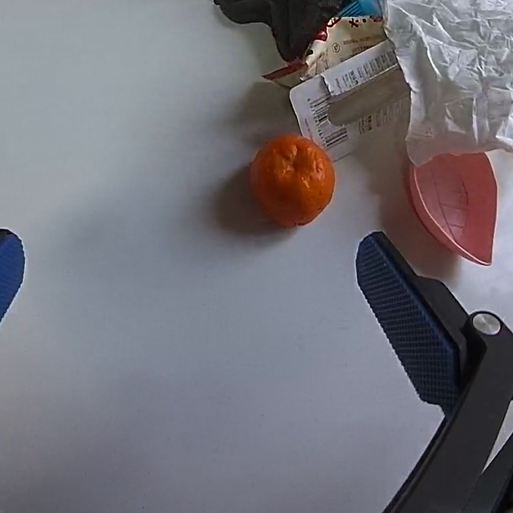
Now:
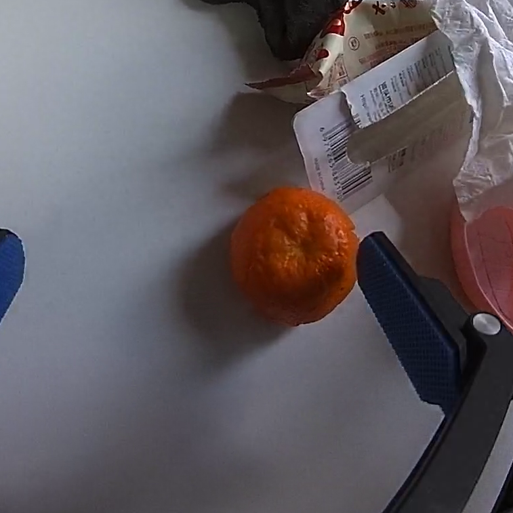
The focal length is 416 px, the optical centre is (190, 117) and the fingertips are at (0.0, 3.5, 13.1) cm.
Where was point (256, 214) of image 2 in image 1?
[264, 148]
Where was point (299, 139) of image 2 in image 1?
[294, 106]
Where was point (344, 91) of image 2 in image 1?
[323, 75]
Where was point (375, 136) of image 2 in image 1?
[348, 107]
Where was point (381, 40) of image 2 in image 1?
[356, 45]
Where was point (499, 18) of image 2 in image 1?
[444, 25]
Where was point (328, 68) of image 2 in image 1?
[312, 61]
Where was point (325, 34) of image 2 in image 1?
[313, 41]
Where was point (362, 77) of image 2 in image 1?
[336, 67]
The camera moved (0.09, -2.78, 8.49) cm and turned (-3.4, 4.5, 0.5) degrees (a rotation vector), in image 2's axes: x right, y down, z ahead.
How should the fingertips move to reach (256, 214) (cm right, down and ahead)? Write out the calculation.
In image 1: (264, 148)
Lens distortion: small
Without the rotation = (264, 148) rotated by (3.4, -4.5, -0.5) degrees = (231, 123)
Parallax in y = 123 - 214 = -91 px
Pixels from centre = 123 - 117 = 6 px
Depth = (focal length × move down - pixels from centre × move ahead) / parallax = (416 × (-2.78) - 6 × 8.49) / (-91) = (-1156.48 - 50.94) / (-91) = -1207.42 / (-91) = 13.3 cm
Right of the camera = (x - centre x) × depth / focal length = (256 - 190) × 13.3 / 416 = 2.1 cm
Down from the camera = (y - centre y) × depth / focal length = (214 - 117) × 13.3 / 416 = 3.1 cm
Offset = (right, down, depth) - fingertips = (2.1, 3.1, 13.3) - (0.0, 3.5, 13.1) = (2.1, -0.4, 0.2) cm
Would the fingertips close on that exact spot? maybe
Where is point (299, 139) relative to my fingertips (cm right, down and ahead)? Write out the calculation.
In image 1: (294, 106)
Lens distortion: small
Without the rotation = (294, 106) rotated by (3.4, -4.5, -0.5) degrees = (260, 81)
Parallax in y = 81 - 139 = -58 px
Pixels from centre = 81 - 117 = -36 px
Depth = (focal length × move down - pixels from centre × move ahead) / parallax = (416 × (-2.78) - (-36) × 8.49) / (-58) = (-1156.48 - (-305.64)) / (-58) = -850.84 / (-58) = 14.7 cm
Right of the camera ≈ 4.0 cm
Down from the camera ≈ 0.8 cm
Offset = (right, down, depth) - fingertips = (4.0, 0.8, 14.7) - (0.0, 3.5, 13.1) = (4.0, -2.7, 1.6) cm
Would the fingertips close on that exact spot? no
